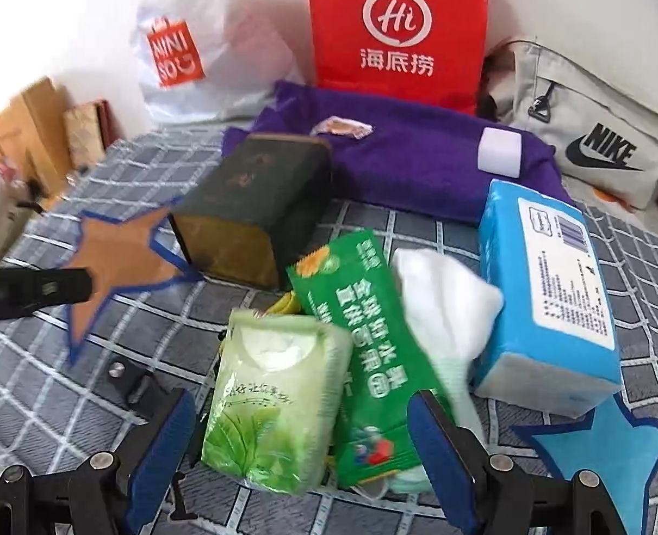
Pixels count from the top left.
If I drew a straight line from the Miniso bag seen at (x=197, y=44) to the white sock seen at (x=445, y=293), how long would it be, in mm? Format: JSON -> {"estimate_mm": 400}
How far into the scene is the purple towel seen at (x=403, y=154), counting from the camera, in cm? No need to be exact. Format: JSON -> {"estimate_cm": 36}
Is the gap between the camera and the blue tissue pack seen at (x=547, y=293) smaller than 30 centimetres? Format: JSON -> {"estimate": true}
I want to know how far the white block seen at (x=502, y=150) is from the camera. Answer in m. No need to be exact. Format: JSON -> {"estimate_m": 0.32}
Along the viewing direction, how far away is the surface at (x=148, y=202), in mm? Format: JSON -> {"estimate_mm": 311}
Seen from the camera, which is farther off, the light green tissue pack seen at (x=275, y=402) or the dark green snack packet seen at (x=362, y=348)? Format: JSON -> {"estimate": "dark green snack packet"}
